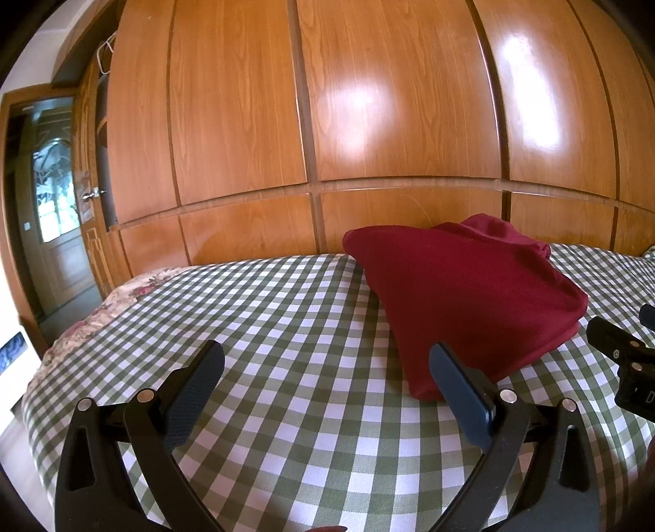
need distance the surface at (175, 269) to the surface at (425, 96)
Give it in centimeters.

Straight line: 65.2 cm.

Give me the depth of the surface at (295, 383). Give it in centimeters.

Depth: 19.6 cm.

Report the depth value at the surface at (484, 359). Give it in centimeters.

15.9 cm, roughly.

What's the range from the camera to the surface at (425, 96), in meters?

0.347 m, roughly.

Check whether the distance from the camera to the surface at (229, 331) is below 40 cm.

Yes.

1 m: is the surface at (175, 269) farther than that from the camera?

No.

